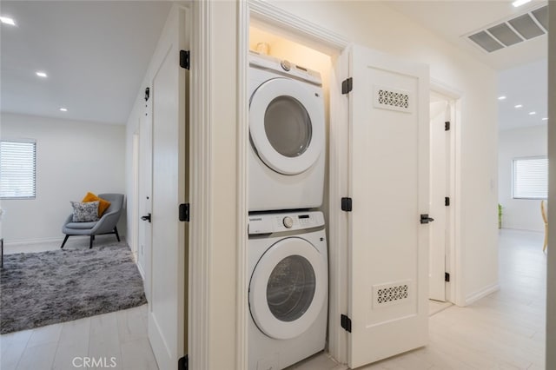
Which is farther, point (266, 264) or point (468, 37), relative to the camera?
point (468, 37)

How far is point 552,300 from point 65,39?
10.8 ft

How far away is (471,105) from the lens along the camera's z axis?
2.75 meters

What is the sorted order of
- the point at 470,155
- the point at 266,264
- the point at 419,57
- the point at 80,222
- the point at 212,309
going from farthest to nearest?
the point at 80,222
the point at 470,155
the point at 419,57
the point at 266,264
the point at 212,309

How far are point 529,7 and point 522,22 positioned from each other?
0.71 feet

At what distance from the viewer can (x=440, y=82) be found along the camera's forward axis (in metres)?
2.42

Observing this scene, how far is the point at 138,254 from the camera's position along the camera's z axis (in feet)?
11.8

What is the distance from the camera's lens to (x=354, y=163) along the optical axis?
1703 mm

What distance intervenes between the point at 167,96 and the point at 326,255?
1.39m

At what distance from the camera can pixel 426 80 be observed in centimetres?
198

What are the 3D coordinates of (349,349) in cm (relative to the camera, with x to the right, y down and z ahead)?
(45, 103, 168)

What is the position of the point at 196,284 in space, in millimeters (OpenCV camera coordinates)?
(-365, 447, 1207)

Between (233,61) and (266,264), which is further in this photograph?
(266,264)

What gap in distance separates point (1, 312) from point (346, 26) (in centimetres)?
360

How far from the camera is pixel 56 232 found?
204 inches

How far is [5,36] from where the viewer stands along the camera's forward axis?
2.26 metres

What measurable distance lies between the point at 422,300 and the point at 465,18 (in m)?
2.24

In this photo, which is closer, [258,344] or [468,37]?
[258,344]

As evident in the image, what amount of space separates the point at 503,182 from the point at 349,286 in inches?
308

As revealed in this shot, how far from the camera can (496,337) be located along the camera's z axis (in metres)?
2.04

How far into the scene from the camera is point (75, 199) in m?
5.33

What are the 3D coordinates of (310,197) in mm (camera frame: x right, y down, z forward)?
(211, 82, 1742)

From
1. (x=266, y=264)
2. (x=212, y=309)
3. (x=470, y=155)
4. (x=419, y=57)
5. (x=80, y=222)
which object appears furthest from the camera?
(x=80, y=222)
